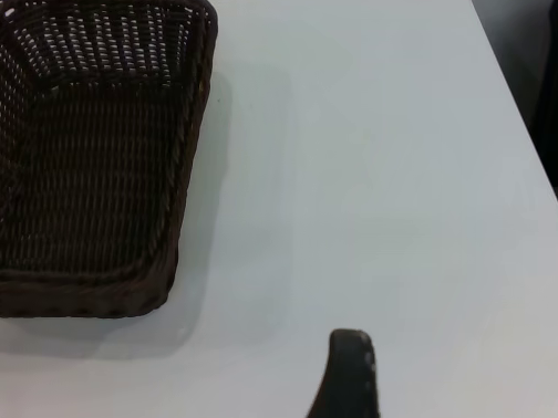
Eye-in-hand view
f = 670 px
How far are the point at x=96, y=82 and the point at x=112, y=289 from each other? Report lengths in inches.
roughly 11.2 inches
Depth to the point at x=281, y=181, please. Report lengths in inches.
roughly 22.9 inches
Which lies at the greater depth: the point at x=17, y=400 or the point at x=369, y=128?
the point at x=369, y=128
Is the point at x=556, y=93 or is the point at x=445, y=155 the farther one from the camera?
the point at x=556, y=93
